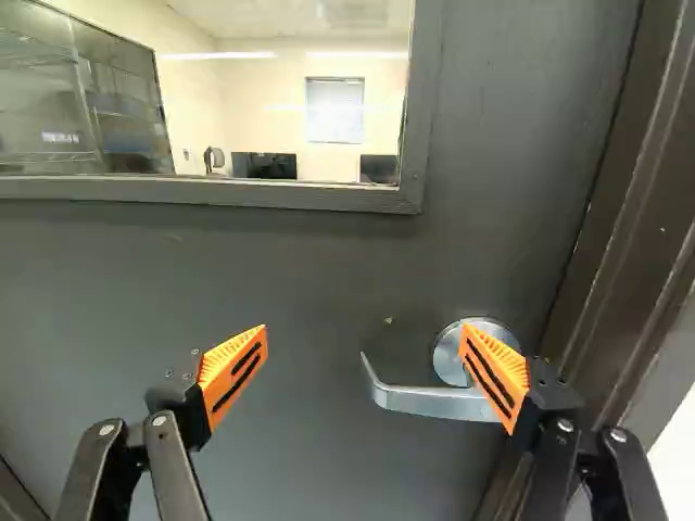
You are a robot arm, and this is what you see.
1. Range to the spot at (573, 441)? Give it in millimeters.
95 millimeters
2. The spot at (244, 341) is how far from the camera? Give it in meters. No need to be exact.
0.16 meters
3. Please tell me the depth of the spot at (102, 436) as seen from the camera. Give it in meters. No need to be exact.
0.09 meters
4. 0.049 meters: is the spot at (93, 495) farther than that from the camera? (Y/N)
Y
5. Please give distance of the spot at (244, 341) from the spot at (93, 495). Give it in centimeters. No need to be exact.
9 centimeters
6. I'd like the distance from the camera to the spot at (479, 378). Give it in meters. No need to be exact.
0.16 meters
